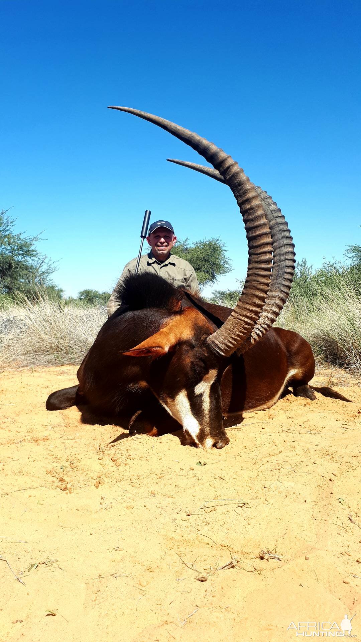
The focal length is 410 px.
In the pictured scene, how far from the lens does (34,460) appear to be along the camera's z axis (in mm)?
3227

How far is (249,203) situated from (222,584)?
2.53 m

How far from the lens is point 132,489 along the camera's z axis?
2734mm

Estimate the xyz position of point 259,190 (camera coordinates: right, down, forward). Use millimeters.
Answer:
(783, -1289, 4012)

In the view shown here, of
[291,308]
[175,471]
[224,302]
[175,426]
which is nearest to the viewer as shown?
[175,471]

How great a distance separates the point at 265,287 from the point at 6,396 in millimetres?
4190

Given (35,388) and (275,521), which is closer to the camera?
(275,521)

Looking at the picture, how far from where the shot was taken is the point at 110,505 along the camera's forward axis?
256cm

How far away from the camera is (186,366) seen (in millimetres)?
3270

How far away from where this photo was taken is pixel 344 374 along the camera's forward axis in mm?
7266

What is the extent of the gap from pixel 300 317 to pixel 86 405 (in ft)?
24.8

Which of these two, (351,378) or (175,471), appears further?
(351,378)

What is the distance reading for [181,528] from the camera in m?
2.26

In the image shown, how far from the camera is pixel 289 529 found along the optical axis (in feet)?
7.40

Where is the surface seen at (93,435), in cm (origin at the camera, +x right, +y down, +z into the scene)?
(-83, 109, 386)

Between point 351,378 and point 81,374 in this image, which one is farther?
point 351,378

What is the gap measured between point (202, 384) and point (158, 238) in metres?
3.73

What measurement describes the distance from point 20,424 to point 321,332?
631 centimetres

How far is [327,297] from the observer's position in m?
11.5

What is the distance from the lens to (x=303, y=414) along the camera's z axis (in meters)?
4.59

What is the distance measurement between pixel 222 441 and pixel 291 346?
264cm

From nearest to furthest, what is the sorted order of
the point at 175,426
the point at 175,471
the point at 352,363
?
the point at 175,471 → the point at 175,426 → the point at 352,363

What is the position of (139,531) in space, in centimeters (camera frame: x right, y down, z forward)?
(-23, 117, 225)
